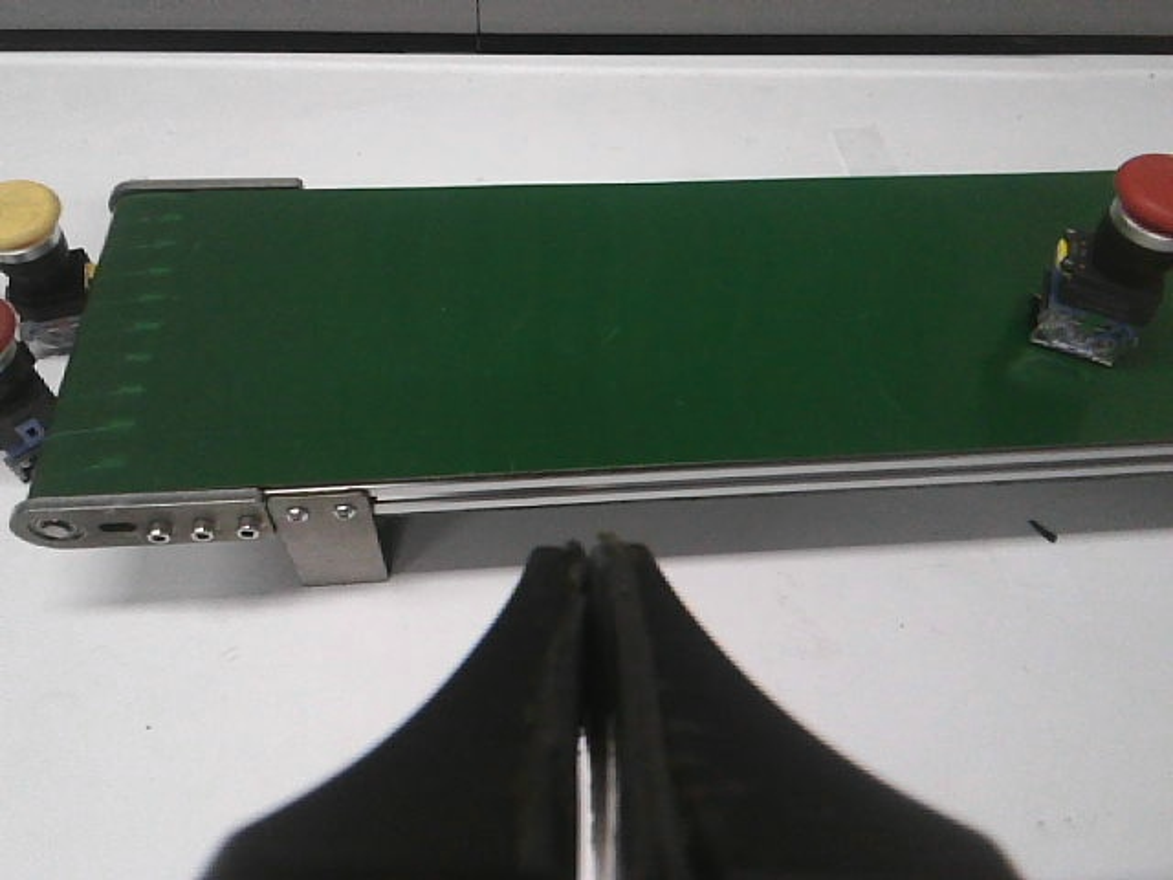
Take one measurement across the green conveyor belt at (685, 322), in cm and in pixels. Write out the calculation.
True size ≈ 37.0 cm
Edge pixels: (79, 345), (1028, 310)
Size in the image = sqrt((1028 - 79)^2 + (345 - 310)^2) = 950 px
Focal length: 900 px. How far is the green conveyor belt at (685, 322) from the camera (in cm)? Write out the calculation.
Distance from the camera = focal length * true size / size in the image = 900 * 37.0 / 950 = 35.1 cm
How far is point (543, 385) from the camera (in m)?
0.336
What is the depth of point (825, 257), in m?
0.384
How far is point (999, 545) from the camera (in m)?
0.388
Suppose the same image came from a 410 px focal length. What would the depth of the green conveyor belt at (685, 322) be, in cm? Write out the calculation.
Distance from the camera = focal length * true size / size in the image = 410 * 37.0 / 950 = 16.0 cm
